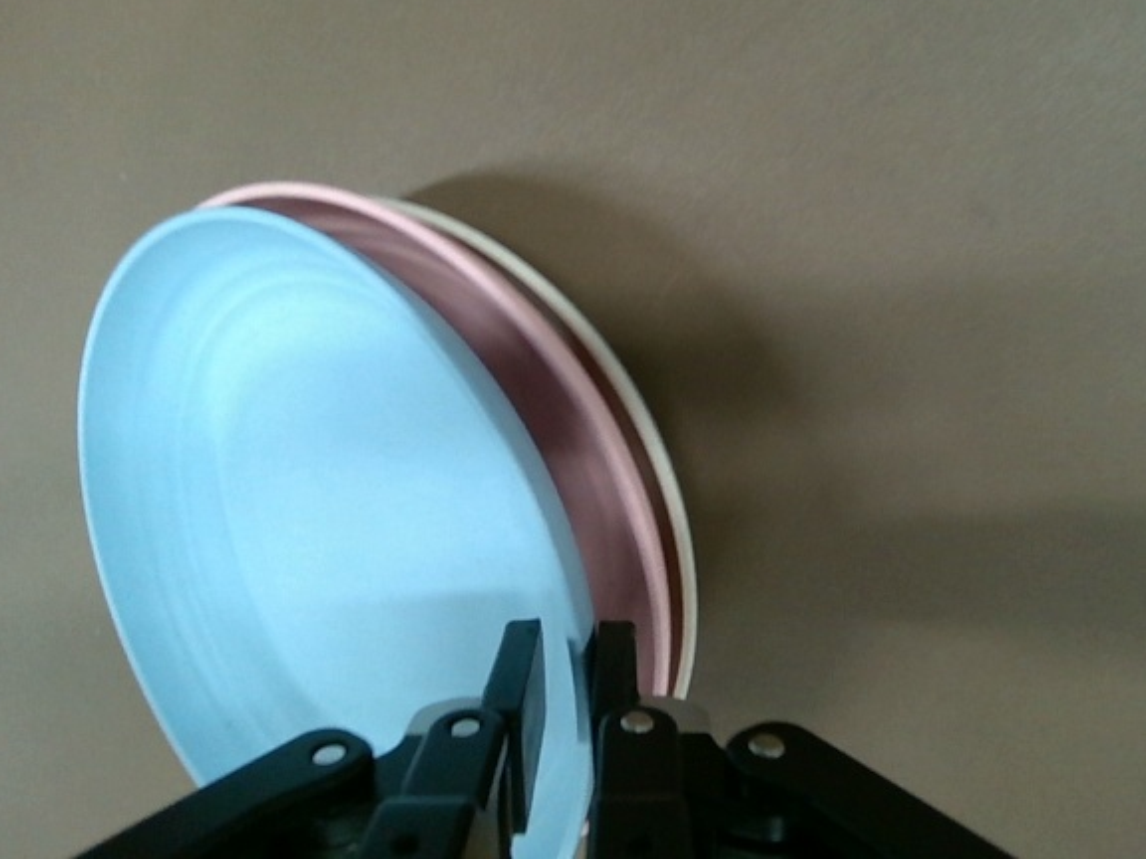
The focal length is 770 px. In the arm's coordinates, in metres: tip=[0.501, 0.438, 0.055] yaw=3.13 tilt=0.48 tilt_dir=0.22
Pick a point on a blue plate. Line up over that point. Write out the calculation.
Blue plate: pixel (327, 515)
Going straight down, the gripper lands at: (659, 569)
Error right in the image ≈ -0.088 m
Error up in the image ≈ 0.012 m
Image right, in the arm's axes = (cos(yaw), sin(yaw)) = (cos(3.13), sin(3.13)) = (-1.000, 0.012)
Image up, in the arm's axes = (-sin(yaw), cos(yaw)) = (-0.012, -1.000)
Move = error right × image right + error up × image up = -0.088 × (-1.000, 0.012) + 0.012 × (-0.012, -1.000) = (0.088, -0.013) m
New position = tip + move = (0.501, 0.438) + (0.088, -0.013) = (0.589, 0.425) m
Distance to move = √(0.088² + (-0.013)²) = 0.089 m
Lined up to begin with (within 0.02 m)? 0.089 ≥ 0.02, so no
